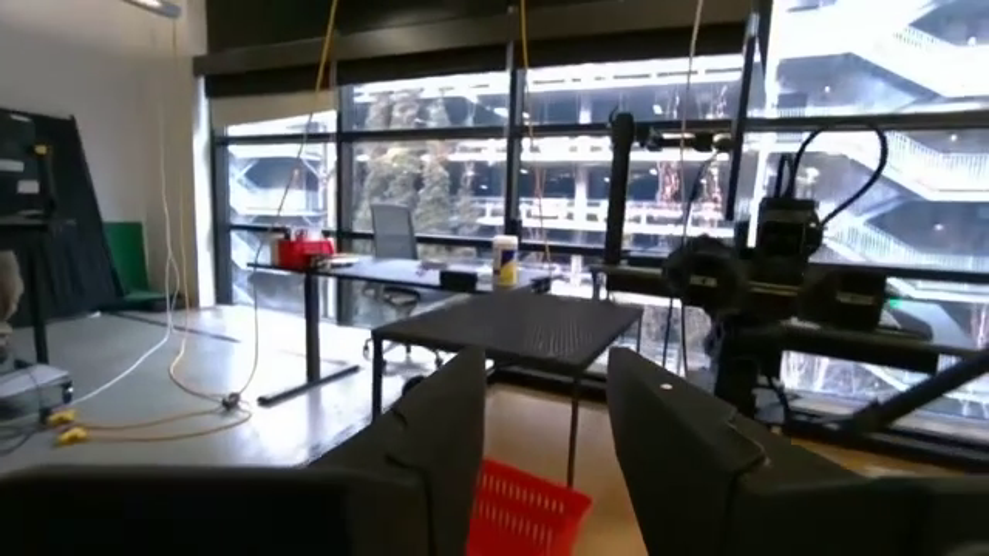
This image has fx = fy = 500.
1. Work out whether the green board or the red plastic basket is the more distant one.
the green board
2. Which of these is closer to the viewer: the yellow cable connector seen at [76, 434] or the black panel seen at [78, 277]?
the yellow cable connector
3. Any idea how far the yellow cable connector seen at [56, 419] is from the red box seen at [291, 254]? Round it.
135 cm
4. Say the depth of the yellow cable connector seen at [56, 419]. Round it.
241 cm
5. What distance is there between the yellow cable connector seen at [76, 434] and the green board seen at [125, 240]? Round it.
283 cm
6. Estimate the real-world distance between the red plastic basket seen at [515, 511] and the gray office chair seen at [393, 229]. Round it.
333 cm
